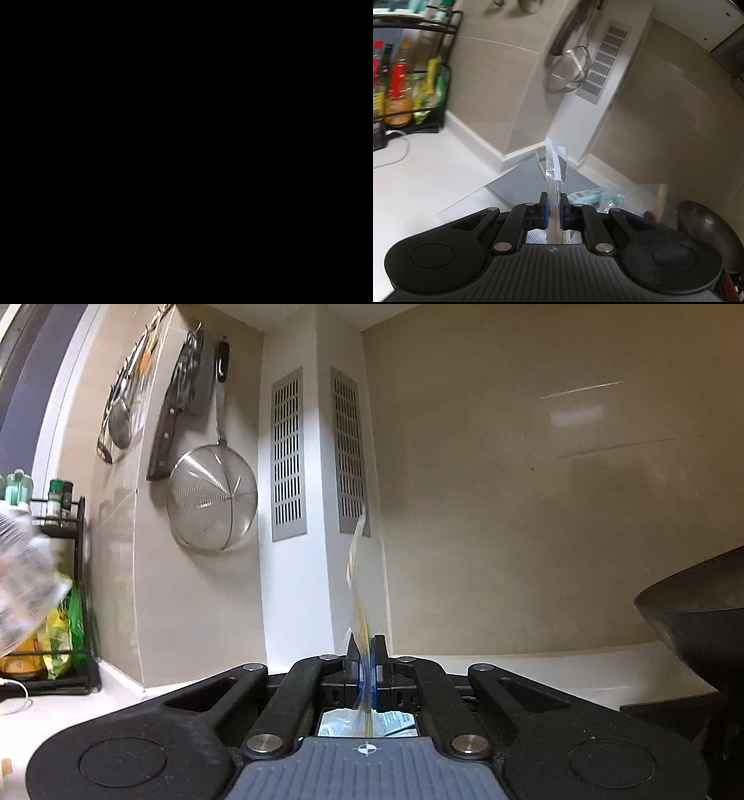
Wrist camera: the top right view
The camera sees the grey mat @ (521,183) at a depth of 45.5 centimeters.
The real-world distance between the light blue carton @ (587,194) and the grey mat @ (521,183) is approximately 18.9 centimeters.
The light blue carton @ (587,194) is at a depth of 48.8 centimeters.
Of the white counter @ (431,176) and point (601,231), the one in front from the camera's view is point (601,231).
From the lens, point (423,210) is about 26.0 centimeters away.
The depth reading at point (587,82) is 52.6 centimeters.
